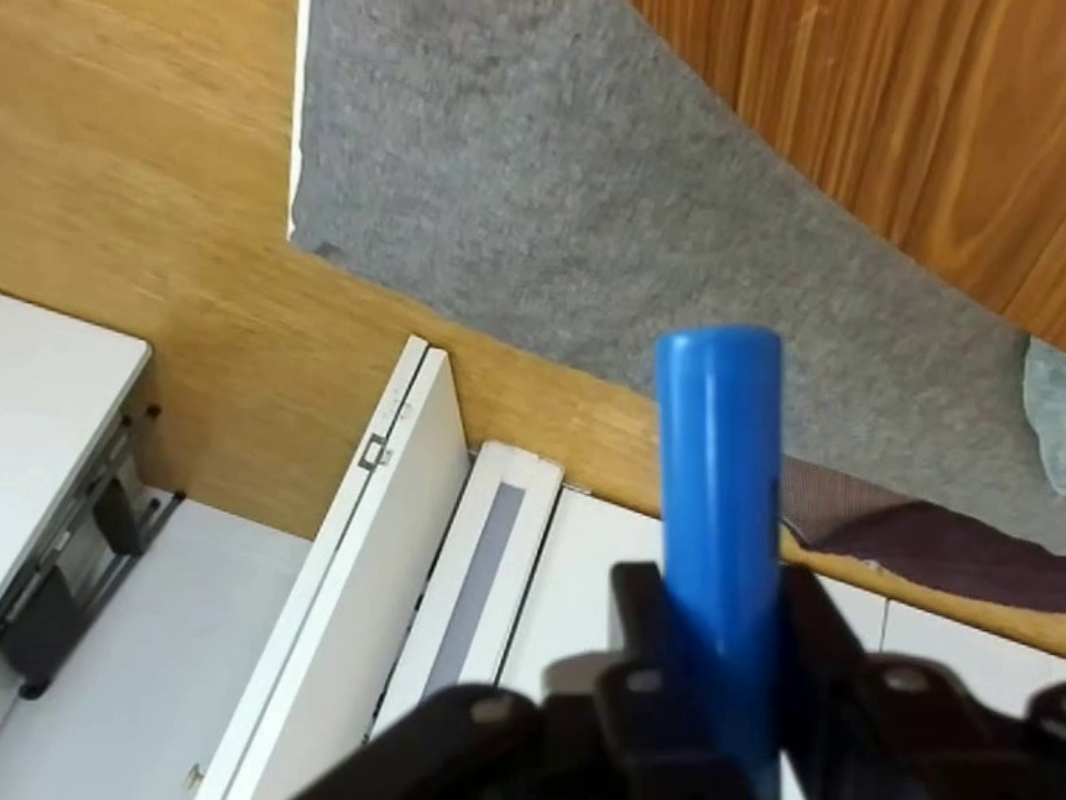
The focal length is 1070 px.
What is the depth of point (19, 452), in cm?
233.0
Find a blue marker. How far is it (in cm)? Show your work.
Location: (719, 361)
Edge pixels: (665, 575), (778, 575)
Size in pixels = 778 - 665 = 113 px
Actual size ≈ 1.6 cm
Depth = focal length · actual size / size in pixels = 1070 · 1.6 / 113 = 15.2 cm
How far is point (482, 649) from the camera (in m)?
2.144
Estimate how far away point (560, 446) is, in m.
2.324
